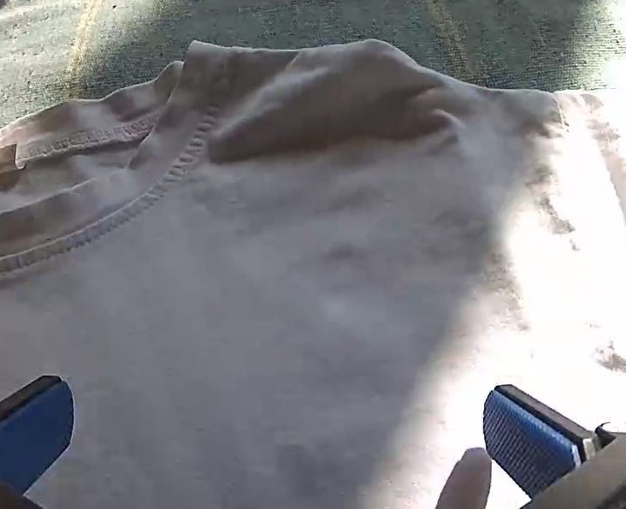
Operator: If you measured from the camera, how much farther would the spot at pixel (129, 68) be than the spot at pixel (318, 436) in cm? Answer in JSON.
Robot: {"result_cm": 8.6}
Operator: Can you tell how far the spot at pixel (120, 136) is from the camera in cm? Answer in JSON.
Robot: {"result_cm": 22.7}
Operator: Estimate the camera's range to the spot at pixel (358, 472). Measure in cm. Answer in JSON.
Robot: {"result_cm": 15.8}
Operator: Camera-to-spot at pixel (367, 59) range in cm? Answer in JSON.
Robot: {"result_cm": 21.3}
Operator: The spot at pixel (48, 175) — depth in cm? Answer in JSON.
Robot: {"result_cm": 22.3}
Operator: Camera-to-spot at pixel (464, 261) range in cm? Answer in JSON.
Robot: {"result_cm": 18.7}
